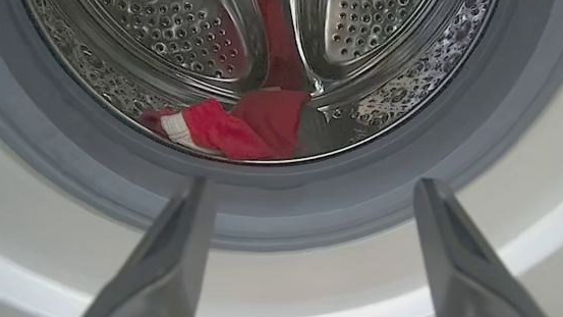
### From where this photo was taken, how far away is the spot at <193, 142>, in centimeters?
34 cm.

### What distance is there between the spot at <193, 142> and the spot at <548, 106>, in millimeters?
220 mm.

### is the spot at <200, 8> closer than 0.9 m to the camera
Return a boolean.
True

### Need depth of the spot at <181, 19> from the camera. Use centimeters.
59 cm.

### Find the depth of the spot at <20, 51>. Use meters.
0.26 m.

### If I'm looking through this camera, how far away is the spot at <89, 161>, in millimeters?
268 mm.

